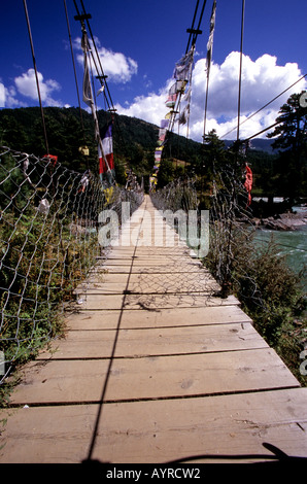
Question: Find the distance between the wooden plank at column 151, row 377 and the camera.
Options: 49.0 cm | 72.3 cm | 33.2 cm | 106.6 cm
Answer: 106.6 cm

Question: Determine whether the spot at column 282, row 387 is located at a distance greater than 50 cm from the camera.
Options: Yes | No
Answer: Yes

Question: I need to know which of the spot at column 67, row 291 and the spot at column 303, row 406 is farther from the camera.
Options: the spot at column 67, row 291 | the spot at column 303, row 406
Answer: the spot at column 67, row 291

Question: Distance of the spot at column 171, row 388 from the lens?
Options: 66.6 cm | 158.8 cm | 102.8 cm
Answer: 102.8 cm

